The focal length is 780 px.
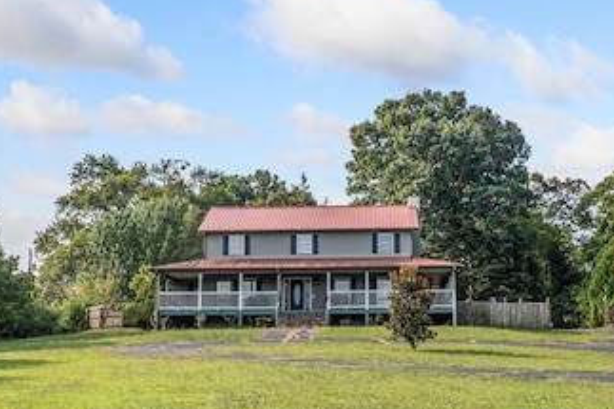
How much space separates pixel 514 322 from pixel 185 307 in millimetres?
15669

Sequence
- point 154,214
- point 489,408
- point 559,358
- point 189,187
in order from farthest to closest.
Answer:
point 189,187
point 154,214
point 559,358
point 489,408

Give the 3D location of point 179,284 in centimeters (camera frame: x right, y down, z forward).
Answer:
(-666, 422, 4060)

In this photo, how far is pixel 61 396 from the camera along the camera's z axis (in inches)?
470

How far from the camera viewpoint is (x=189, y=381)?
14.4 metres

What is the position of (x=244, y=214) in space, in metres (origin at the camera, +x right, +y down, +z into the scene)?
(-3.28, 0.54, 40.94)

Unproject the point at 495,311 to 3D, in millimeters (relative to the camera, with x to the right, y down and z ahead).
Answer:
(9091, 5156, 36996)

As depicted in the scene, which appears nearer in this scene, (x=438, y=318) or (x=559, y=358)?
(x=559, y=358)

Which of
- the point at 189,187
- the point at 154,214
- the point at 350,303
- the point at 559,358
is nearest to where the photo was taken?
the point at 559,358

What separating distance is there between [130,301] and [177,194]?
1467cm

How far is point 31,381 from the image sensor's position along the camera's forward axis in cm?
1428

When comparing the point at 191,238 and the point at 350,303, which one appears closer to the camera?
the point at 350,303

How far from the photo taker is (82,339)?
29887 mm

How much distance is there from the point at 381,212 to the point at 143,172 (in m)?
26.8

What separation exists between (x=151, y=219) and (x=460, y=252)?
18.9m

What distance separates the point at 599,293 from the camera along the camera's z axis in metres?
47.4

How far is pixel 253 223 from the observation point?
3958 cm

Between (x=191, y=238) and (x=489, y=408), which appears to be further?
(x=191, y=238)

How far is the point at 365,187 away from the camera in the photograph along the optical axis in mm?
53364

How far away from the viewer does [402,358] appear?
20.1 meters

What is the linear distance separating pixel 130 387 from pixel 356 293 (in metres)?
22.4

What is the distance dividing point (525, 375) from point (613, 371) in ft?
10.1

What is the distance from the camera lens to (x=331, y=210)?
1621 inches
